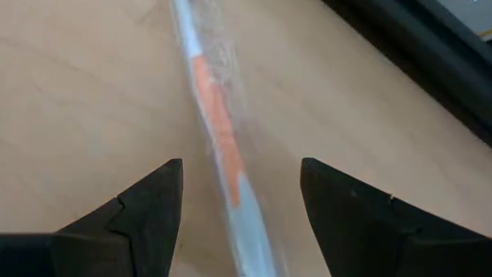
(1) Straight-line distance, gripper fingertips to the toothbrush?
A. 169 millimetres
B. 68 millimetres
C. 43 millimetres
D. 107 millimetres
Solution: C.
